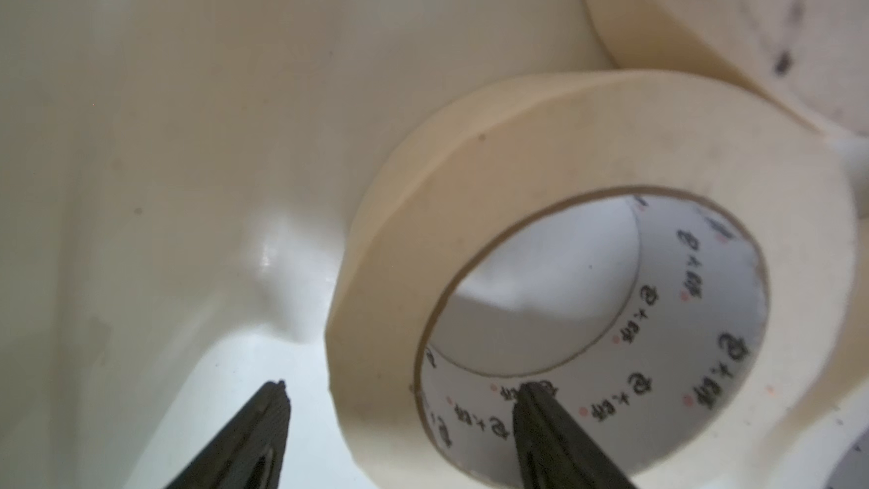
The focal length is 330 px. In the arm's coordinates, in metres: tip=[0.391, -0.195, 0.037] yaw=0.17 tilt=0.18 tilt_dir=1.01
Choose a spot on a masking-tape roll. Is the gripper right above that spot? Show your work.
Masking-tape roll: pixel (735, 181)
Where the gripper would land: (403, 398)
Error right in the image ~ 0.062 m
Error up in the image ~ 0.063 m
Image right, in the arm's axes = (cos(yaw), sin(yaw)) = (cos(0.17), sin(0.17)) = (0.986, 0.169)
Image up, in the arm's axes = (-sin(yaw), cos(yaw)) = (-0.169, 0.986)
Move = error right * image right + error up * image up = 0.062 * (0.986, 0.169) + 0.063 * (-0.169, 0.986) = (0.050, 0.073) m
New position = tip + move = (0.391, -0.195) + (0.050, 0.073) = (0.441, -0.122) m
Length of the move = sqrt(0.050**2 + 0.073**2) = 0.088 m
Lined up (within 0.02 m)? 0.088 >= 0.02, so no
